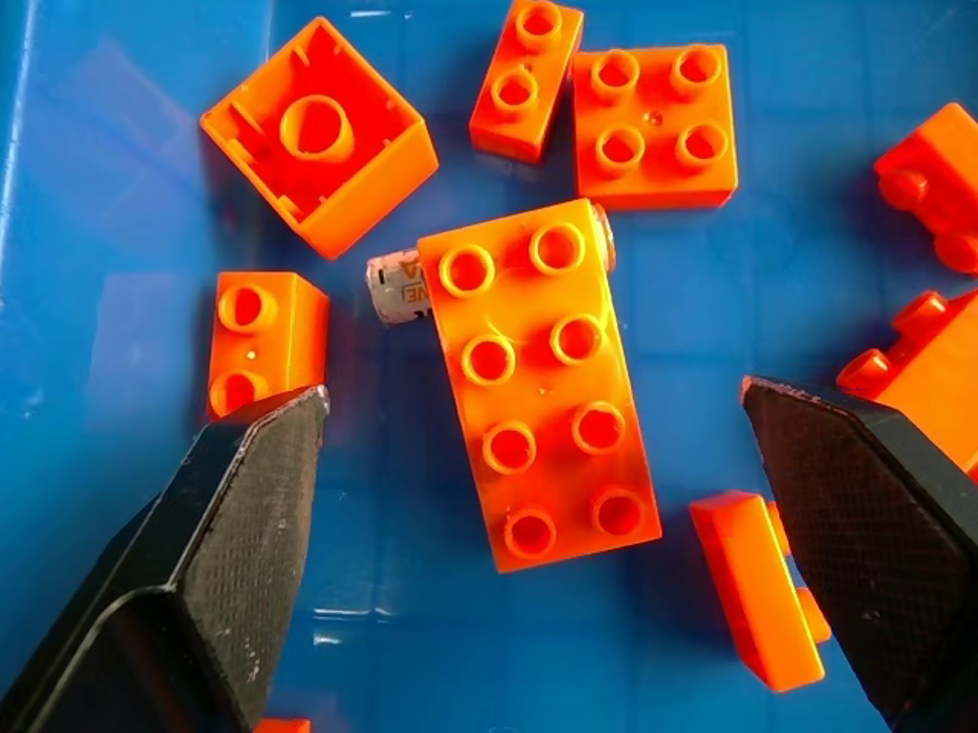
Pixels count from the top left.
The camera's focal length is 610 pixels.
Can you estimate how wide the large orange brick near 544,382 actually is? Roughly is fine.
It's about 3cm across.
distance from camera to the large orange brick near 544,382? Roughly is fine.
About 10cm from the camera.
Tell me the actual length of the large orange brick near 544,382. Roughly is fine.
It measures roughly 6cm.
